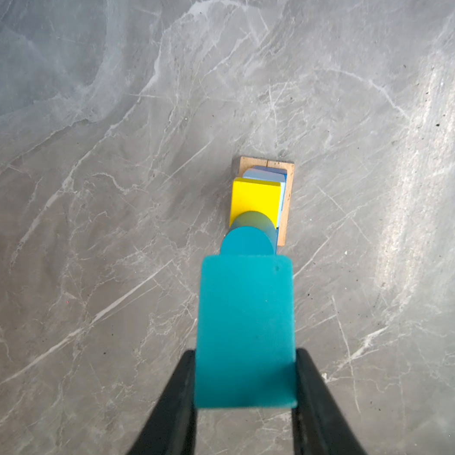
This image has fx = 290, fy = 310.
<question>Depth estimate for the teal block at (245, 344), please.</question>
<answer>3.4in.</answer>
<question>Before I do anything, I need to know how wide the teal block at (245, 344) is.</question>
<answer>1.1in.</answer>
